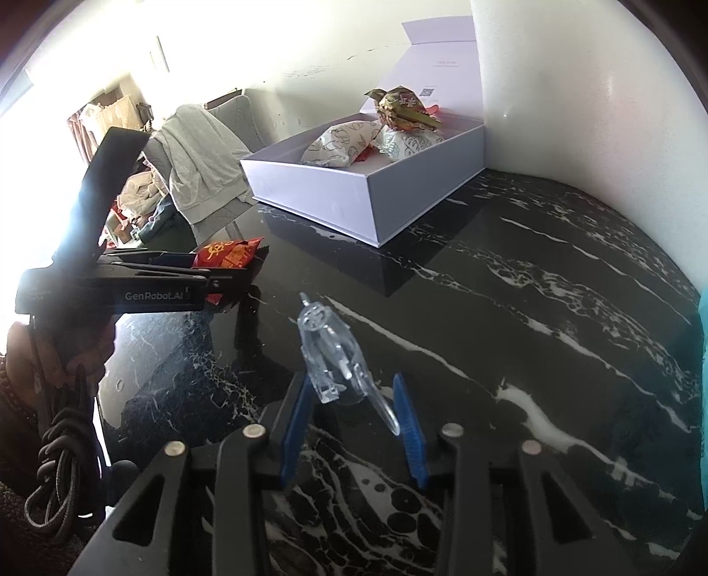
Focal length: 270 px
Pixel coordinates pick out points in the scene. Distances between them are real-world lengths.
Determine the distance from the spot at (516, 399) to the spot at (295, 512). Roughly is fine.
Just about 12 centimeters.
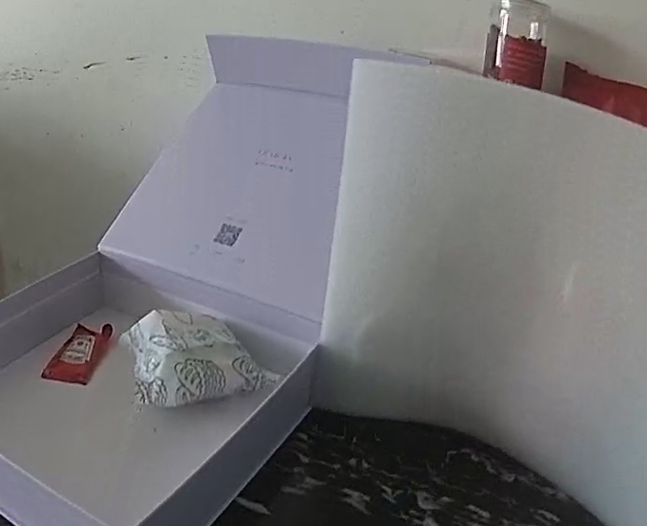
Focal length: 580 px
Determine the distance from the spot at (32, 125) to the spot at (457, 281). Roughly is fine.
Just about 75 centimeters.
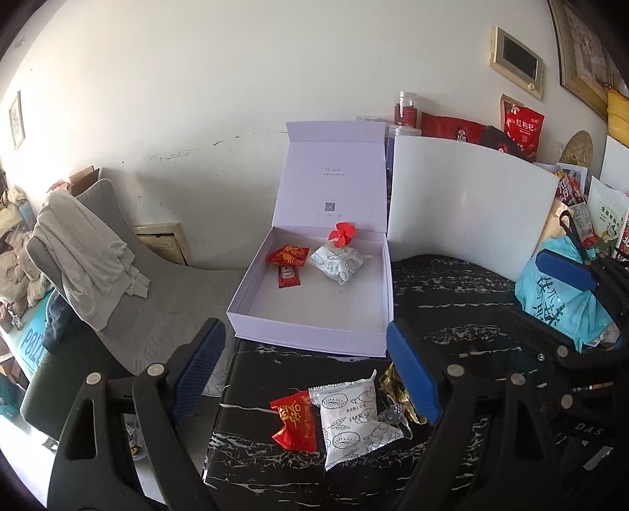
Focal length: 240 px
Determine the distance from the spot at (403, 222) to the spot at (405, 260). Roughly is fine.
Just about 9 centimeters.
